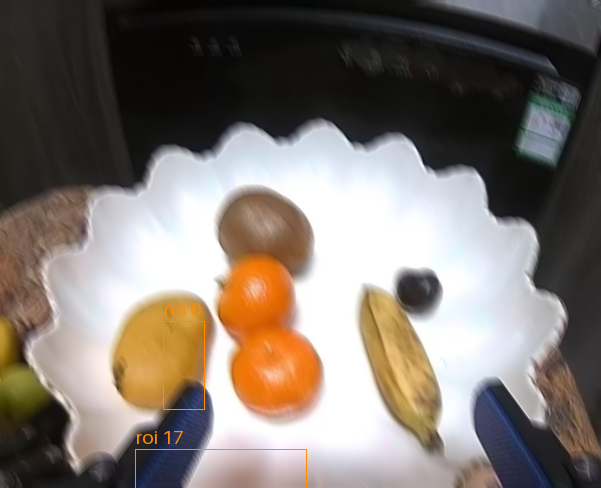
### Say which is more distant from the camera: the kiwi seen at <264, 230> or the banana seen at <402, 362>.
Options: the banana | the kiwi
the kiwi

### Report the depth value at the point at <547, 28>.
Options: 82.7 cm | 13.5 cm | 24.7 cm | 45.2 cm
24.7 cm

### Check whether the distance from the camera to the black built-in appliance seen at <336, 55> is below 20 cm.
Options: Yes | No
No

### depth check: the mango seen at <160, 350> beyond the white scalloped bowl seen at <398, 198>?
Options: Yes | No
No

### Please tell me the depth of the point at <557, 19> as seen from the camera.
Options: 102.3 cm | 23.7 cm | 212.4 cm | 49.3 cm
23.7 cm

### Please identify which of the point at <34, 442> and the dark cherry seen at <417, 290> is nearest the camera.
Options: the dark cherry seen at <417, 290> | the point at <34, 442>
the point at <34, 442>

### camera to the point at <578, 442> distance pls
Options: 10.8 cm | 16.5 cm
16.5 cm

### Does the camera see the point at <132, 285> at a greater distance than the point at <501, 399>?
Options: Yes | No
Yes

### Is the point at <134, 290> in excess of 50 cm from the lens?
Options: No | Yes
No

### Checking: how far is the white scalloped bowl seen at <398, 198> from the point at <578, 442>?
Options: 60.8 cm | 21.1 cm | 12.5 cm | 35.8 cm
21.1 cm

